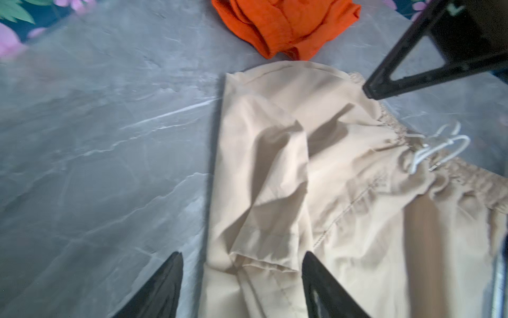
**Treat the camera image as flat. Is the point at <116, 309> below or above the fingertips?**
Below.

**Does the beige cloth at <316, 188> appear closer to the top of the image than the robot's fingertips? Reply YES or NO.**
YES.

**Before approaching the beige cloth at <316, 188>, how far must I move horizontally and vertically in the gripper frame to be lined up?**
Right 102 millimetres, then down 52 millimetres.

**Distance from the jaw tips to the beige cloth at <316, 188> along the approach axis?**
138 millimetres.

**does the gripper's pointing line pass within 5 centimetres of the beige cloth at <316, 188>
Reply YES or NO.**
NO.

